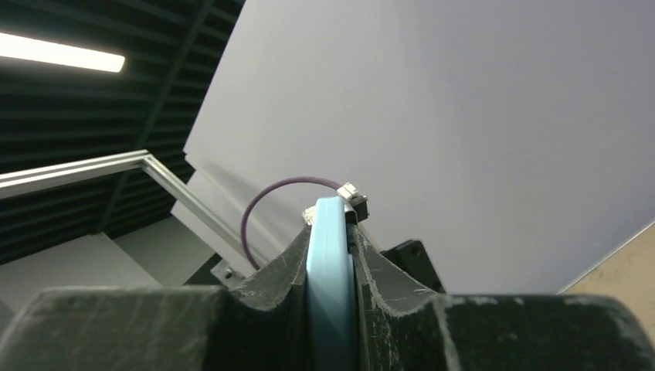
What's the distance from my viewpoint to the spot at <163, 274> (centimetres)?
317.7
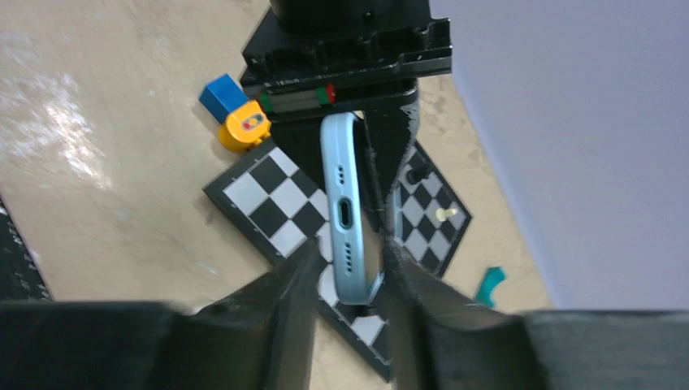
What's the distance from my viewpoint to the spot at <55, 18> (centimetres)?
33.4
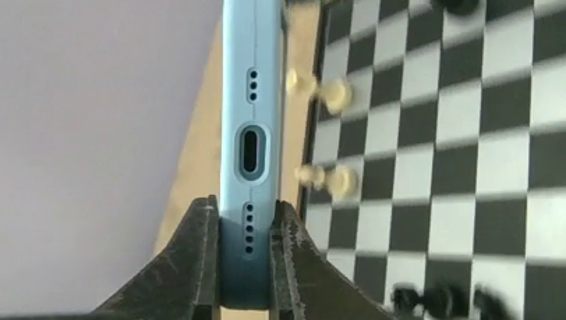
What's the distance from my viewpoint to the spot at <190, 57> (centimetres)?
88.5
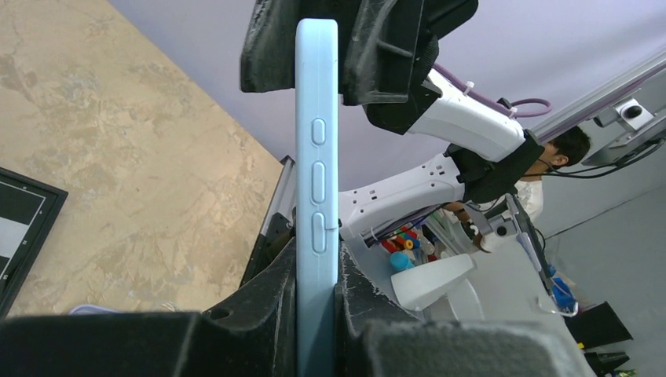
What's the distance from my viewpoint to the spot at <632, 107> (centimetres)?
64.8
